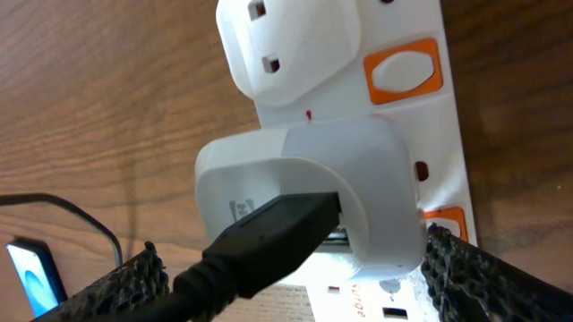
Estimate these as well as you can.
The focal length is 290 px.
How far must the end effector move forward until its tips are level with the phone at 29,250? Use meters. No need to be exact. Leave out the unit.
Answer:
0.15
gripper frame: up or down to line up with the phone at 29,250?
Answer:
down
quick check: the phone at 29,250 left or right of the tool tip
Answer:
left
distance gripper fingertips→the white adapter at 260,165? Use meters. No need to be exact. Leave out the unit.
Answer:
0.04
